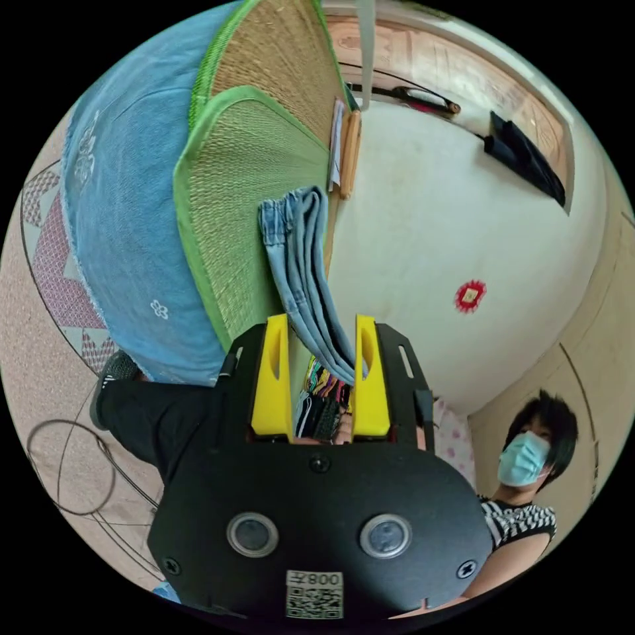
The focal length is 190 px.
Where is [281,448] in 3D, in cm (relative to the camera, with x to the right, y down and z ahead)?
(-1.2, 3.9, 5.0)

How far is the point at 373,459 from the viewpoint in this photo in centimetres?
4.6

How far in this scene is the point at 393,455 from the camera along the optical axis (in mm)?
47

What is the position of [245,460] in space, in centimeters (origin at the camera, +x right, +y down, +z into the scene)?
(-2.4, 4.3, 4.6)

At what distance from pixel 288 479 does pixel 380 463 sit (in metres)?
0.03

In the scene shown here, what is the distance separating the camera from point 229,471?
42mm

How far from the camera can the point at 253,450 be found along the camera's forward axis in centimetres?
4.8

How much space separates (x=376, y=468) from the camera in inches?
1.73

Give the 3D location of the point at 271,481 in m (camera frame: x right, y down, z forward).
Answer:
(-0.014, 0.046, 0.041)

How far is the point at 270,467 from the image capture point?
4.4cm

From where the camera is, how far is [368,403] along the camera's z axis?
70 mm

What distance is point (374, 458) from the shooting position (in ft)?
0.15

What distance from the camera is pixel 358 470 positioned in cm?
4.4
